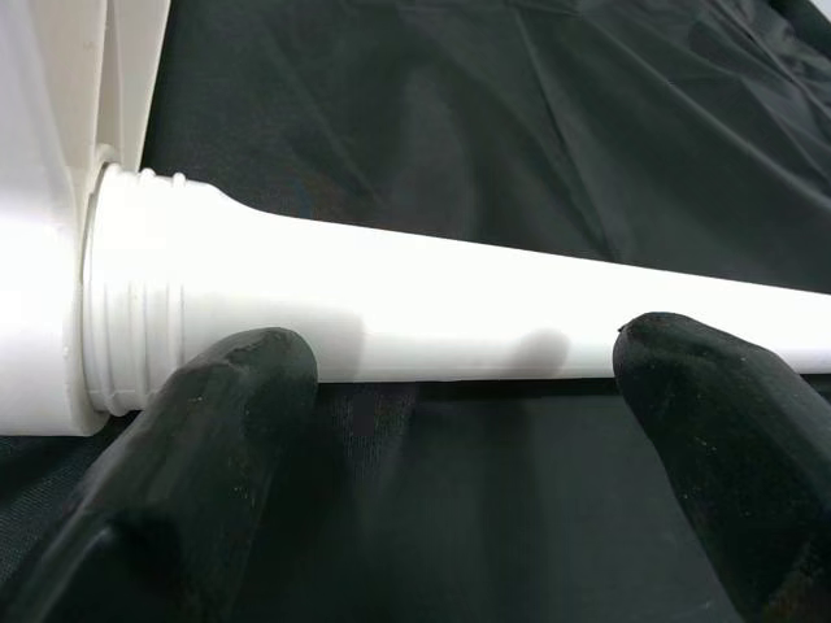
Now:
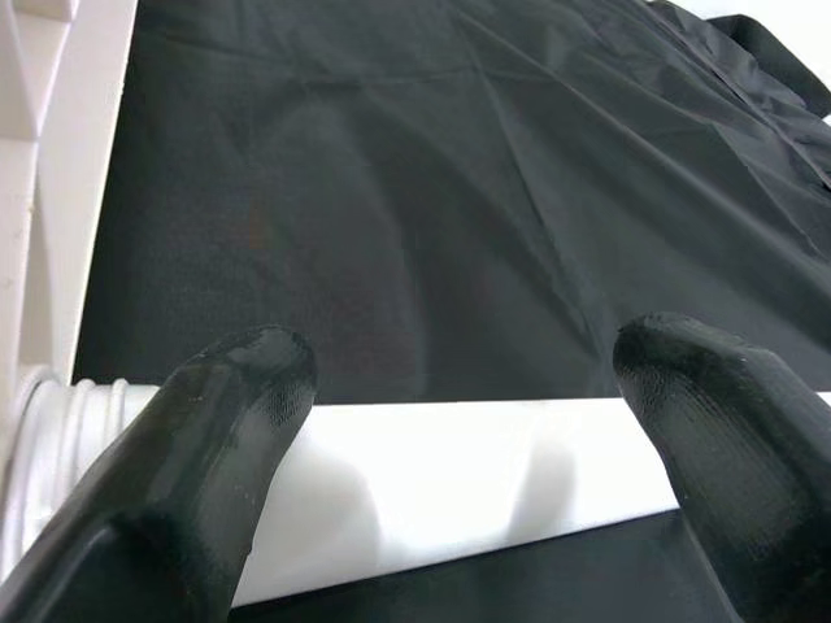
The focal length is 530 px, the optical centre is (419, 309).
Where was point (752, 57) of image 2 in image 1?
[788, 25]
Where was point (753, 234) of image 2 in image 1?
[773, 177]
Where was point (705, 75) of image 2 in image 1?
[736, 35]
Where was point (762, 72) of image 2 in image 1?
[798, 40]
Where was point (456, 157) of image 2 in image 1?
[483, 79]
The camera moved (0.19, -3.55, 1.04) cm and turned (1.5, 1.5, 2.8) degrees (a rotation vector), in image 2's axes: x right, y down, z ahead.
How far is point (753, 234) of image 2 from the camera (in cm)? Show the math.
Same point in image 1: (773, 177)
Lens distortion: small
With the camera's turn undone = (773, 177) rotated by (-1.5, -1.5, -2.8) degrees = (745, 177)
Parallax in y = 177 - 234 = -57 px
Pixels from centre = 177 - 309 = -132 px
Depth = (focal length * move down - pixels from centre * move ahead) / parallax = (530 * (-3.55) - (-132) * 1.04) / (-57) = (-1881.5 - (-137.28)) / (-57) = -1744.22 / (-57) = 30.6 cm
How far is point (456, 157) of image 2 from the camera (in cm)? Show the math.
Same point in image 1: (483, 79)
Lens distortion: small
With the camera's turn undone = (483, 79) rotated by (-1.5, -1.5, -2.8) degrees = (458, 93)
Parallax in y = 93 - 157 = -64 px
Pixels from centre = 93 - 309 = -216 px
Depth = (focal length * move down - pixels from centre * move ahead) / parallax = (530 * (-3.55) - (-216) * 1.04) / (-64) = (-1881.5 - (-224.64)) / (-64) = -1656.86 / (-64) = 25.9 cm
